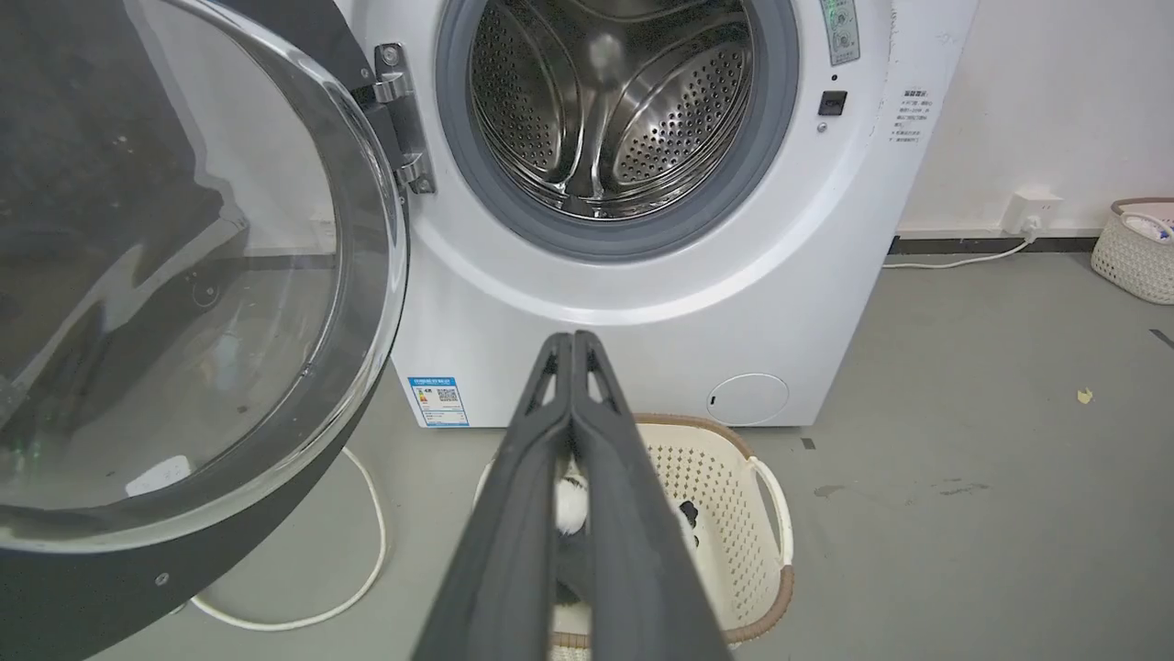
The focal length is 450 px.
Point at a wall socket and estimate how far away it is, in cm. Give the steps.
Pixel: (1033, 203)
Opposite edges: (1021, 233), (1040, 190)
Apparent span = sqrt((1040 - 1021)**2 + (233 - 190)**2) = 47 px
True span ~ 10.0 cm
Depth = focal length * true span / apparent span = 450 * 10.0 / 47 = 95.7 cm
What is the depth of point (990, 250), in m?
1.046
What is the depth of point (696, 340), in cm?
56.9
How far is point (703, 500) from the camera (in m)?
0.566
